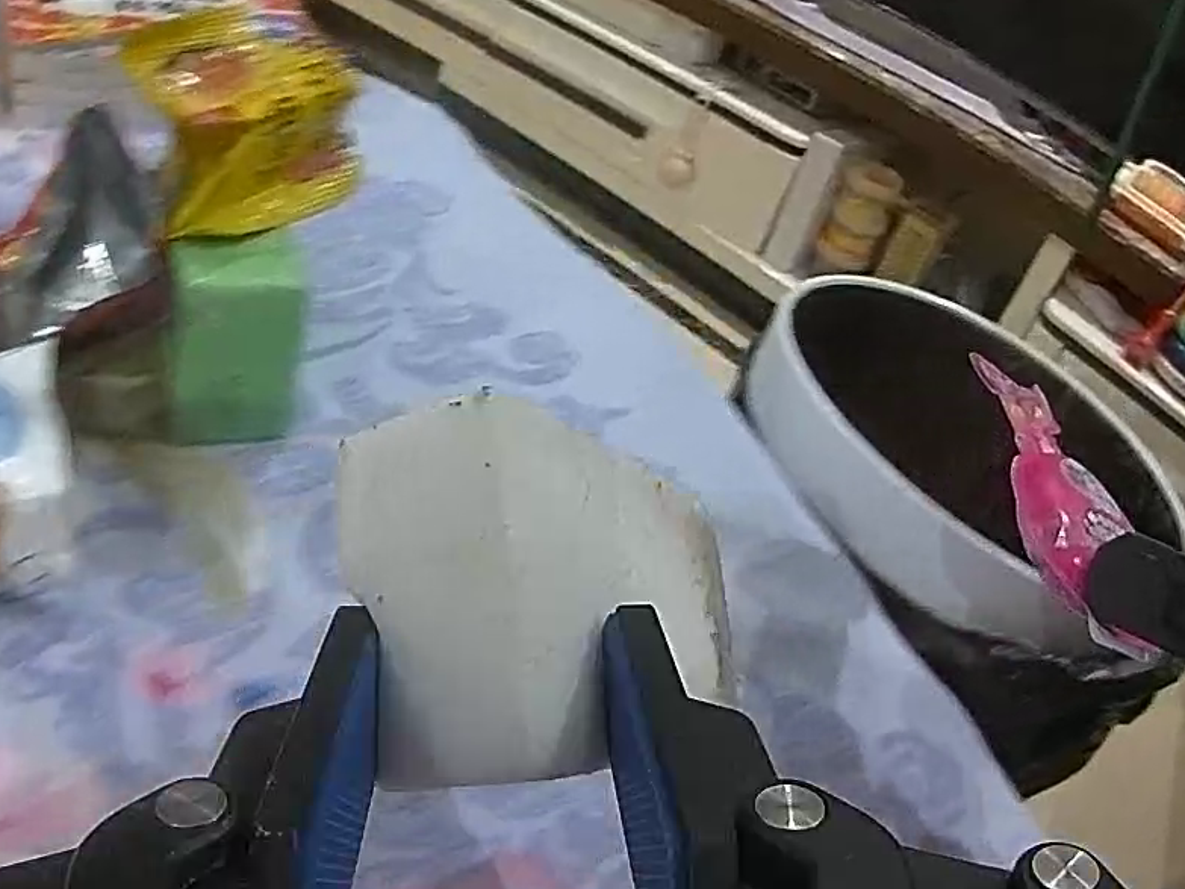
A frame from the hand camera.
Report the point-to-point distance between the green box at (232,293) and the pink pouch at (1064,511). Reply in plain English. They're about 0.194 metres apart.
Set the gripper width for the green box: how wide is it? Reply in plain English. Best guess: 0.034 metres.
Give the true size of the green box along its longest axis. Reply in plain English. Roughly 0.053 metres.
